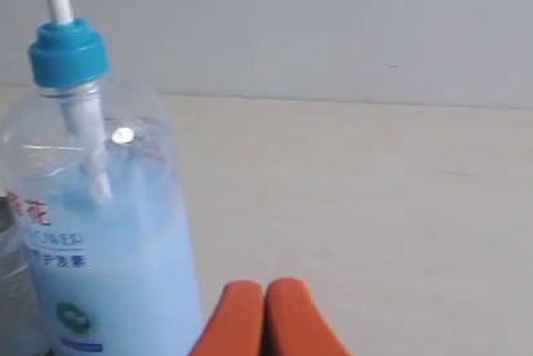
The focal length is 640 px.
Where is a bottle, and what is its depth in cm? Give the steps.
Pixel: (94, 194)
Opposite edges: (5, 184), (173, 154)
Size in pixels = √((173 − 5)² + (184 − 154)²) = 171 px
Actual size ≈ 8.6 cm
Depth = focal length × actual size ÷ size in pixels = 640 × 8.6 ÷ 171 = 32.2 cm
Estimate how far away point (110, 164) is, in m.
0.31
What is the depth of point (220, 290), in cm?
46.2
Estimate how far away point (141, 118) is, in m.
0.34
